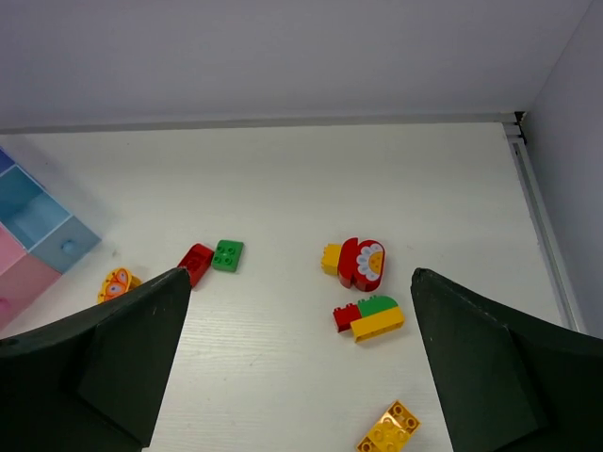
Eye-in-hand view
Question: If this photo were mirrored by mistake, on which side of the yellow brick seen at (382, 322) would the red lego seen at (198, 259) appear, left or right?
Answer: Right

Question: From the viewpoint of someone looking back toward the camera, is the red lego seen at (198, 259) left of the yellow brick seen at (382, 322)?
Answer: No

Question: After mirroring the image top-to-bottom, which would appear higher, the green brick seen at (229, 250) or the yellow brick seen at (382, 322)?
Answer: The yellow brick

